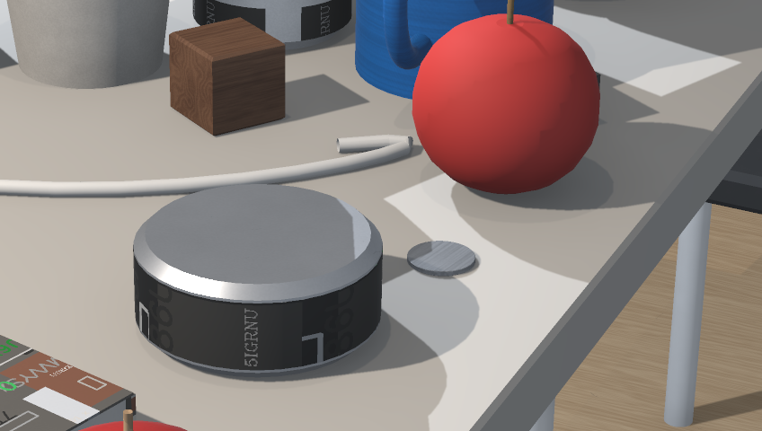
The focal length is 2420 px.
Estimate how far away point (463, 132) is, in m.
0.904
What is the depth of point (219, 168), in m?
0.955
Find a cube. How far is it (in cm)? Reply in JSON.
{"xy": [227, 75], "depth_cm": 97.3}
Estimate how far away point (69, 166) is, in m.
0.953
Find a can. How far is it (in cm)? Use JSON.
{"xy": [258, 280], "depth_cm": 79.3}
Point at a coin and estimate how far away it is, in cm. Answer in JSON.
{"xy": [441, 258], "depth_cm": 88.3}
